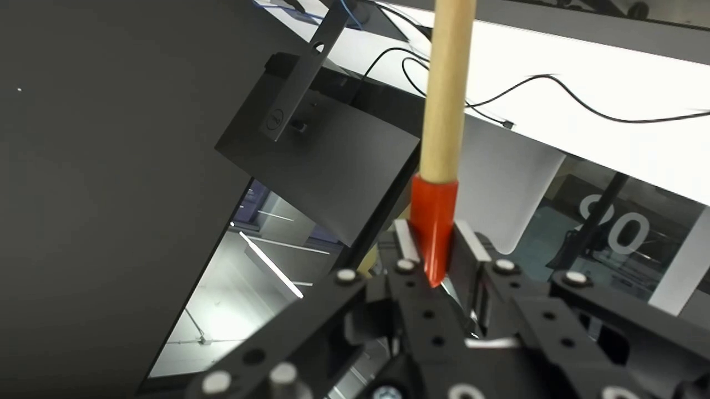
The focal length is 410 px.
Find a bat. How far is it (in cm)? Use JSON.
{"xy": [448, 99], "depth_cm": 14.8}
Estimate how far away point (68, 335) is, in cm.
183.2
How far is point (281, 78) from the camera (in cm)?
121.5
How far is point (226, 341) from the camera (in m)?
4.232
